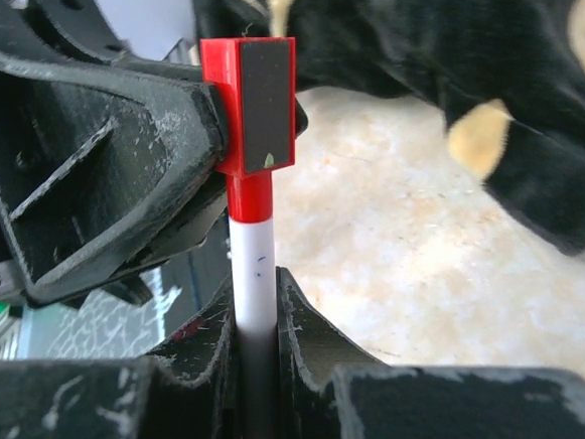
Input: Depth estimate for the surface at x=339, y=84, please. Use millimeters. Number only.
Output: 381
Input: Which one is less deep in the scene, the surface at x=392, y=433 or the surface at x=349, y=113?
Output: surface at x=392, y=433
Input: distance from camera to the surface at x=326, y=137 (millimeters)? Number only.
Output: 430
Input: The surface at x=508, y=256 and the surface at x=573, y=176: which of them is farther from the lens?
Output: surface at x=508, y=256
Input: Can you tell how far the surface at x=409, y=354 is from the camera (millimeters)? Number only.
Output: 295
